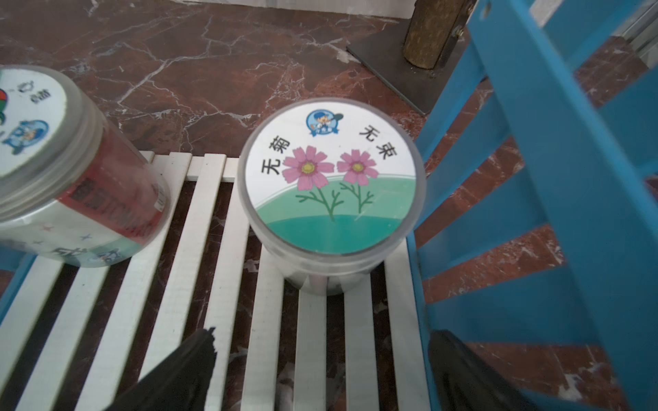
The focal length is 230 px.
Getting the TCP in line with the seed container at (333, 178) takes 0.2 in right and 2.1 in up.
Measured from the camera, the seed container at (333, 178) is 4.0 in away.
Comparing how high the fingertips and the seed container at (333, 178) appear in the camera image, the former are lower.
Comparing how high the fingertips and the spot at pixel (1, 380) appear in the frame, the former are higher.
